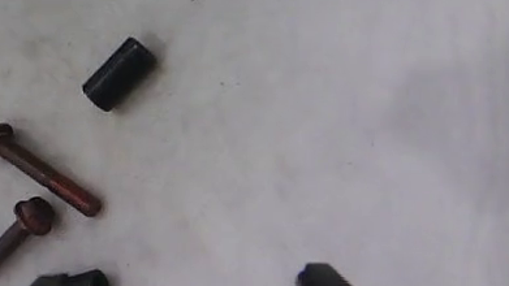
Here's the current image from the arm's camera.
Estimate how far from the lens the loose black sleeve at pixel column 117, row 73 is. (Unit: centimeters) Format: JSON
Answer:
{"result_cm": 28.6}
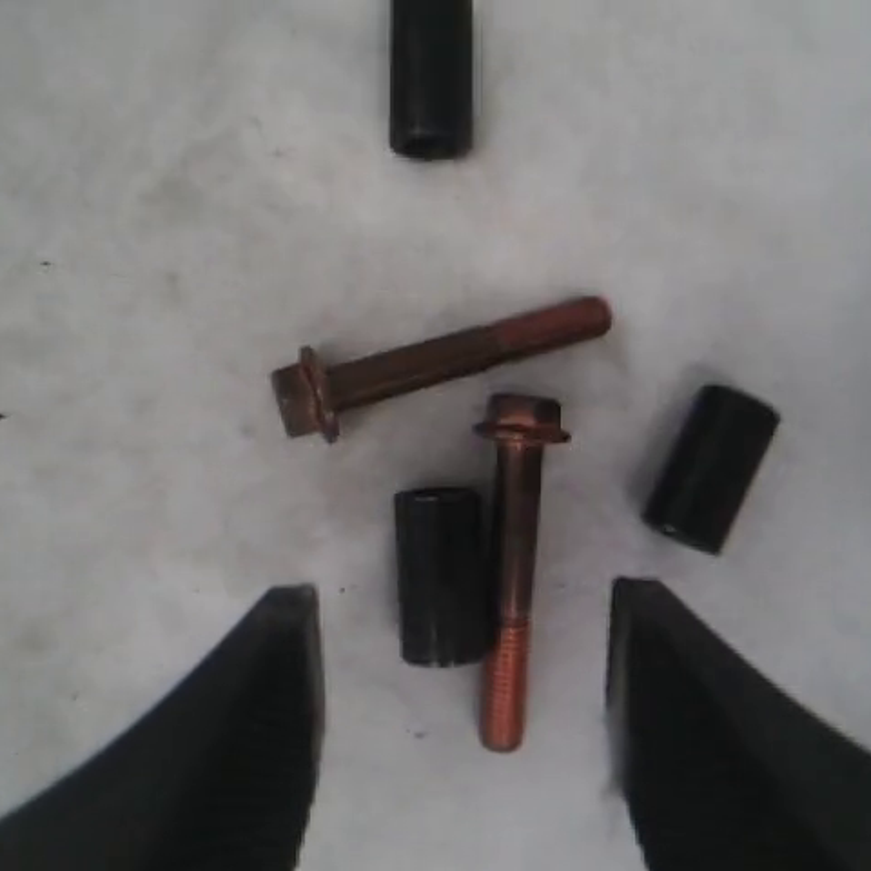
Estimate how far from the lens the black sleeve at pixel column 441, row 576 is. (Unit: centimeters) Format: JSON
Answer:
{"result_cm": 18.9}
